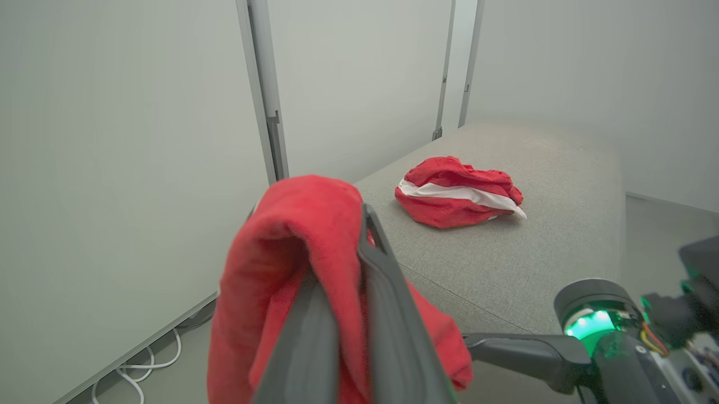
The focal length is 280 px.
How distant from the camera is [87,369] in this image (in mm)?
524

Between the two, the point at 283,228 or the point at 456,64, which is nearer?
the point at 283,228

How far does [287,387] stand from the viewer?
0.05 meters

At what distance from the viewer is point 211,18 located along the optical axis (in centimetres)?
53.7

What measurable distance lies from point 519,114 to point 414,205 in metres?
1.04

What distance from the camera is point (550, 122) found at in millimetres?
1162

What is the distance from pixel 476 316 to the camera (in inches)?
14.69

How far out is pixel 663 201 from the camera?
108.4 cm

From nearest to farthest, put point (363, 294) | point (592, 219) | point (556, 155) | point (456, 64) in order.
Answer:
point (363, 294), point (592, 219), point (556, 155), point (456, 64)

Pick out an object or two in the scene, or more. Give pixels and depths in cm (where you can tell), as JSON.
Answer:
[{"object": "grey seat", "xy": [551, 257], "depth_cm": 41.7}, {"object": "cloth", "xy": [292, 270]}]

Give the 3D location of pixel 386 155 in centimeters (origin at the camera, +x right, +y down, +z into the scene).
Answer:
(12.0, -16.7, 122.0)

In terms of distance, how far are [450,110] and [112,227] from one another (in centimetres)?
142.0

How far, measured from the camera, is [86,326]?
0.51 meters

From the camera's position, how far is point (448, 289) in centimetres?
40.1

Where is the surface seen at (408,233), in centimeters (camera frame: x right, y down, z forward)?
(8.7, 7.1, 48.5)

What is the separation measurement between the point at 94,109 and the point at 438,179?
1.912 feet

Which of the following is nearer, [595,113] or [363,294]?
[363,294]

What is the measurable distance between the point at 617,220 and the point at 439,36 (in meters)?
1.06
